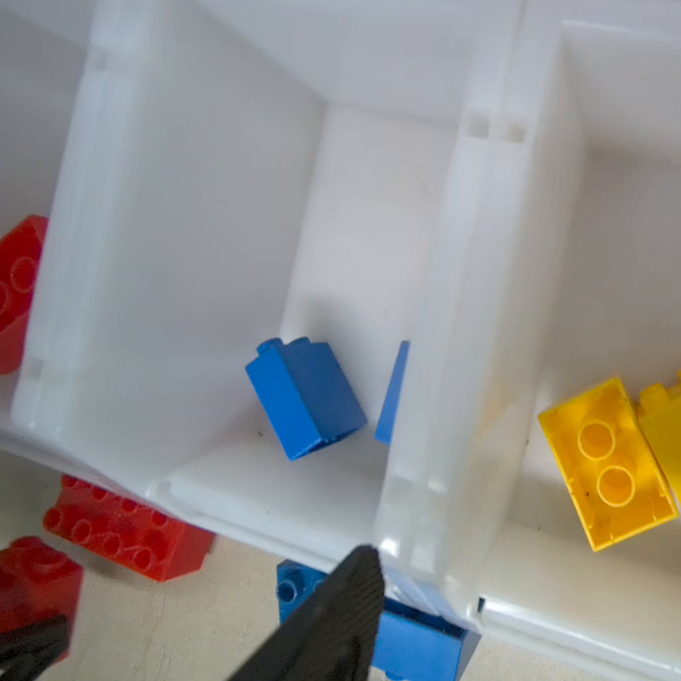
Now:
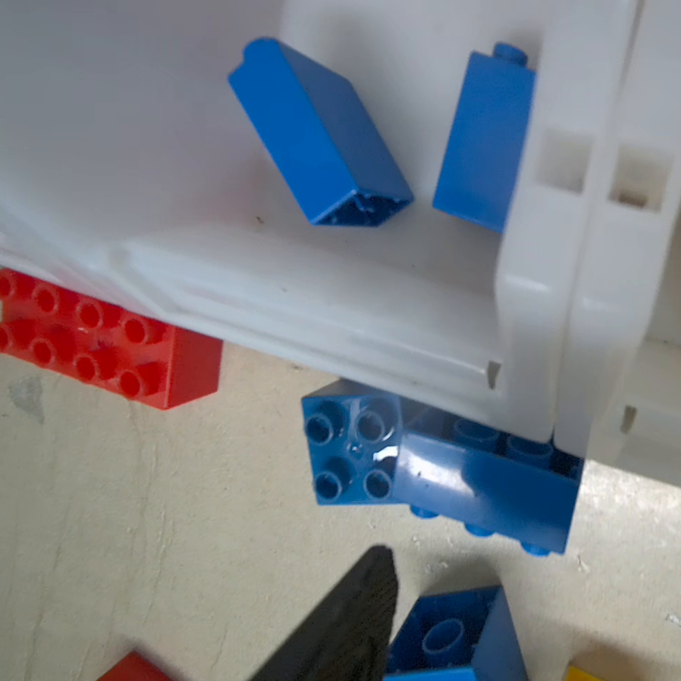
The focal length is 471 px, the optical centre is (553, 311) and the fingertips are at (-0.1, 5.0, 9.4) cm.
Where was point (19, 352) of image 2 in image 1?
[63, 530]
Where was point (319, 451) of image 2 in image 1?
[286, 608]
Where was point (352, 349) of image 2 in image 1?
[310, 546]
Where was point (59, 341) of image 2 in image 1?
[97, 523]
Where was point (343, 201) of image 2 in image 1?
[311, 446]
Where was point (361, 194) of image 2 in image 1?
[324, 440]
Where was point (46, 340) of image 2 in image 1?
[88, 521]
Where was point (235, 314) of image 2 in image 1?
[230, 523]
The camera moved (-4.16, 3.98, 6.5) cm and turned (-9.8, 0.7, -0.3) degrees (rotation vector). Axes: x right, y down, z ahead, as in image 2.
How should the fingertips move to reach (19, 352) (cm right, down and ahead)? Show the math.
Same point in image 1: (63, 530)
Lens distortion: small, but non-square pixels can throw off triangulation
Depth by eye ≈ 15.3 cm
Right of the camera ≈ -17.5 cm
Down from the camera ≈ 1.2 cm
From the fingertips = (right, down, depth) - fingertips = (-17.5, 1.2, 15.3) - (-0.1, 5.0, 9.4) = (-17.4, -3.8, 5.9) cm
Between the fingers? no
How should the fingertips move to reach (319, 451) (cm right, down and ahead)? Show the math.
Same point in image 1: (286, 608)
Lens distortion: small, but non-square pixels can throw off triangulation
Depth by eye ≈ 14.0 cm
Right of the camera ≈ -7.0 cm
Down from the camera ≈ 3.9 cm
From the fingertips = (right, down, depth) - fingertips = (-7.0, 3.9, 14.0) - (-0.1, 5.0, 9.4) = (-6.9, -1.1, 4.6) cm
Between the fingers? no
